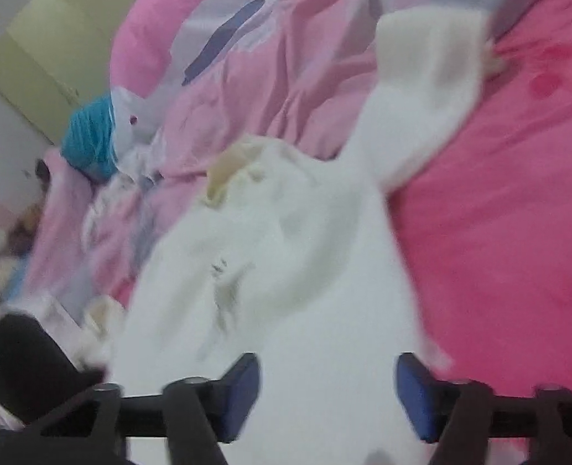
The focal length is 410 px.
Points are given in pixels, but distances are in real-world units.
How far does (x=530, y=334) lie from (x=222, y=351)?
0.29 meters

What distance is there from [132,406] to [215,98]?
2.122ft

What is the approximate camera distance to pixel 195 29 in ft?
2.51

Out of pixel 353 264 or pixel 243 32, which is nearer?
pixel 353 264

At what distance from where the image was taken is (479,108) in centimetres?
38.3

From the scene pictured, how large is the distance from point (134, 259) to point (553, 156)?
718mm

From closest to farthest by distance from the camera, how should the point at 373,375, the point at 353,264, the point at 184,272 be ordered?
the point at 373,375, the point at 353,264, the point at 184,272

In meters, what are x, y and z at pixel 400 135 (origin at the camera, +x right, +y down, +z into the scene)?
(0.108, -0.094, 0.381)

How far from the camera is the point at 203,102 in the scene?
688 mm

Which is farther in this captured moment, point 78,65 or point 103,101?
point 78,65

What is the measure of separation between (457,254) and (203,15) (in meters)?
0.72

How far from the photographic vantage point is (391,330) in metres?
0.26

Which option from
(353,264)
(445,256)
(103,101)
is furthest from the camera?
(103,101)

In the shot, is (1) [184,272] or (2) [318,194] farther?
(1) [184,272]

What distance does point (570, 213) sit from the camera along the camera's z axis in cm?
22.7

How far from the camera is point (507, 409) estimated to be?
7.5 centimetres

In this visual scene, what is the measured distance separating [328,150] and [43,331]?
24.14 inches

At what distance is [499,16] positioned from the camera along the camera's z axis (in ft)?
1.44

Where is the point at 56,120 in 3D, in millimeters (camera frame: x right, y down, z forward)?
(-1341, -661, 2092)

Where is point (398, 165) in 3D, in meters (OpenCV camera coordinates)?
(0.103, -0.063, 0.375)

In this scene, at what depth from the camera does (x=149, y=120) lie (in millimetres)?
936

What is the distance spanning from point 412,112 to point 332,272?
18.9 centimetres

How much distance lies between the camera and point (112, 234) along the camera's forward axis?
2.819 feet
